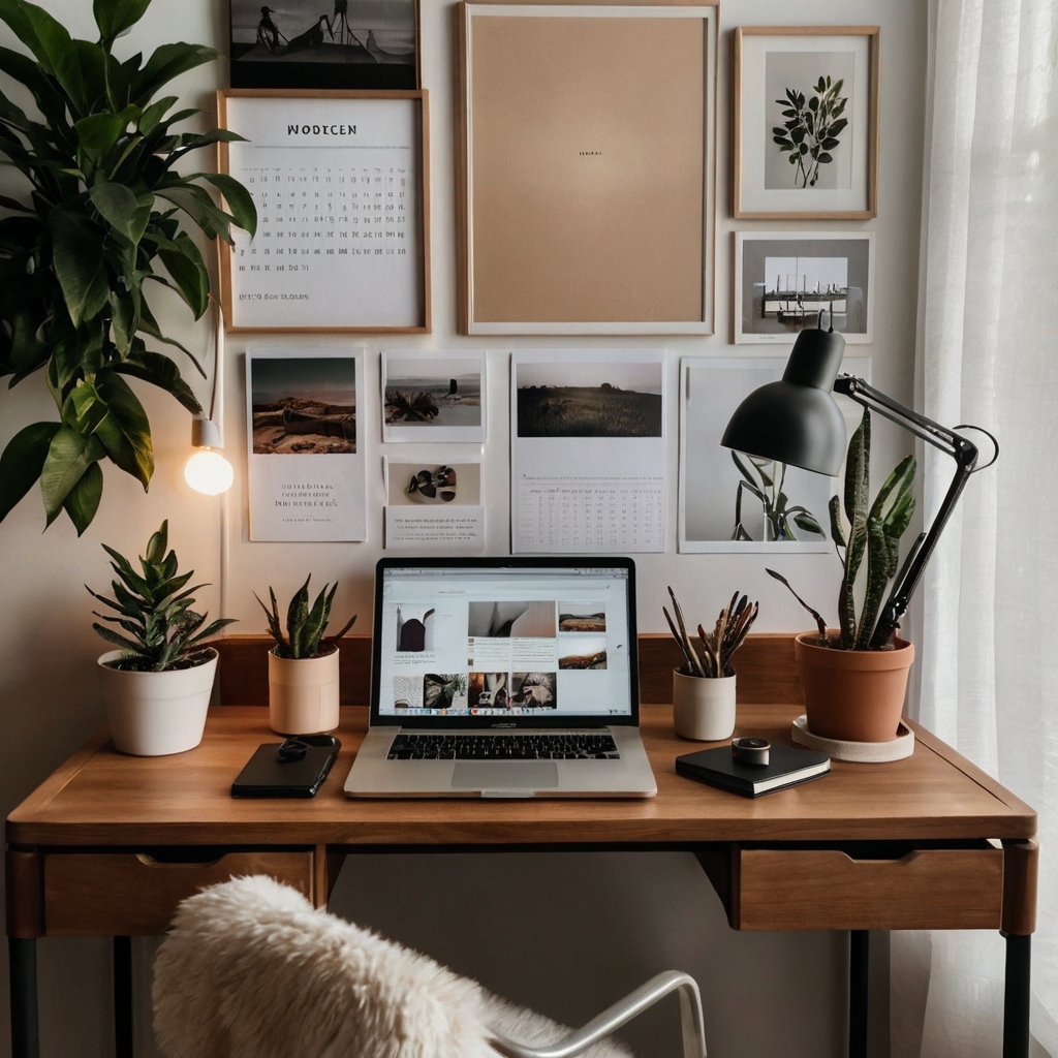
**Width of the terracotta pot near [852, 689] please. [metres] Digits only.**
0.13

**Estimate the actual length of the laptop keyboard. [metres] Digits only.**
0.28

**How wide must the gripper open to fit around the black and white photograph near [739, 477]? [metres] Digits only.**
0.26

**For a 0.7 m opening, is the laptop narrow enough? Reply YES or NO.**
YES

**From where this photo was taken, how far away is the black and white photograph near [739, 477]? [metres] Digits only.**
1.94

